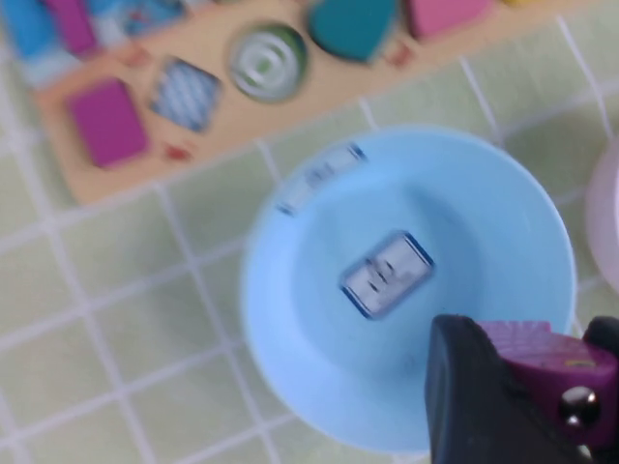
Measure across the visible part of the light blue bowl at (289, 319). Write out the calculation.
Physical span ≈ 12.1 cm
Edges: (271, 387), (527, 171)
Apparent span = √((527 - 271)² + (387 - 171)²) = 335 px
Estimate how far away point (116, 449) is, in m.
0.249
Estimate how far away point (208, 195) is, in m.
0.256
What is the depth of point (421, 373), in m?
0.249
